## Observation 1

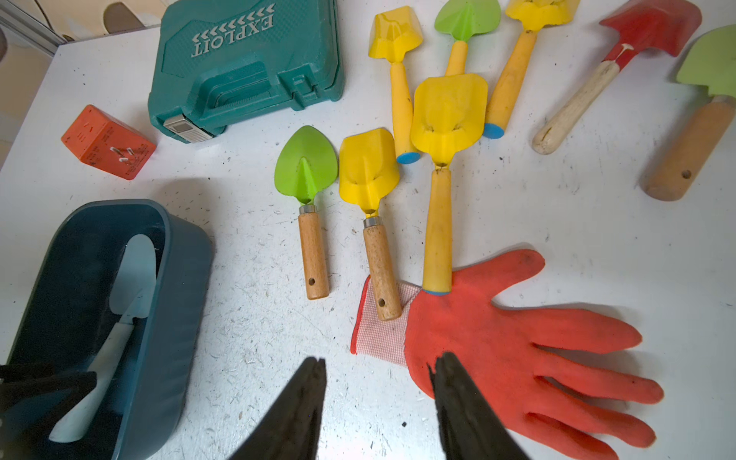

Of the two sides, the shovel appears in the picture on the left.
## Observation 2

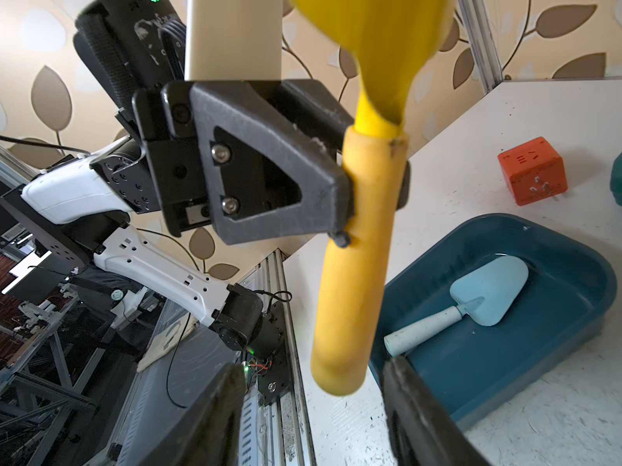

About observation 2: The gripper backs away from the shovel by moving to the left.
